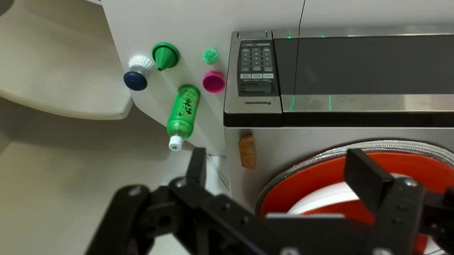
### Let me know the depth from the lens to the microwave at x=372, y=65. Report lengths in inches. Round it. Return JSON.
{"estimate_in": 18}

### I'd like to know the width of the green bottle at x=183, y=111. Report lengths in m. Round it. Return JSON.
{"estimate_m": 0.06}

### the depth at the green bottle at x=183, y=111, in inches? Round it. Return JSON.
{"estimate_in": 26}

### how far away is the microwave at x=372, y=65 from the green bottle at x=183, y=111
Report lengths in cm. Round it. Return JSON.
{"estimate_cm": 42}

